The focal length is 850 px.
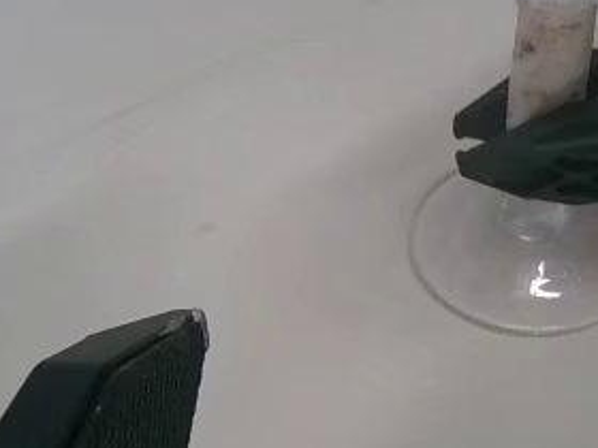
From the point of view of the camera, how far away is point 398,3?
329 millimetres

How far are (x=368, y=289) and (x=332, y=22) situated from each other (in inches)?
5.24

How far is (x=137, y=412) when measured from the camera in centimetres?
8.2

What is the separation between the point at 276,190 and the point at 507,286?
3.11 inches

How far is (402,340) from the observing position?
21.8 cm

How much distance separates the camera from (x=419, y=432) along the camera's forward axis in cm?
19.8

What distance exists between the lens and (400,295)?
228 mm

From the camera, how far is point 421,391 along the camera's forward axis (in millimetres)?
206

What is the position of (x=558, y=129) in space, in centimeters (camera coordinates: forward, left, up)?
(18.7, -5.9, 2.2)

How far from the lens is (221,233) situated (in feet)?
0.834

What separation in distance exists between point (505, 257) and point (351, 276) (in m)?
0.043

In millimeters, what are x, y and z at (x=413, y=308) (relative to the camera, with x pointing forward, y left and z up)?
(225, -31, -23)

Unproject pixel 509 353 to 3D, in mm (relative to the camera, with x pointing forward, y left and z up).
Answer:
(209, -53, -33)

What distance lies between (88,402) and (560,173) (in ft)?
0.475

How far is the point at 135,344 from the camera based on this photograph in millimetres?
87

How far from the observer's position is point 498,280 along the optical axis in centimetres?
22.6

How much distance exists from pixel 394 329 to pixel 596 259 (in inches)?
2.36
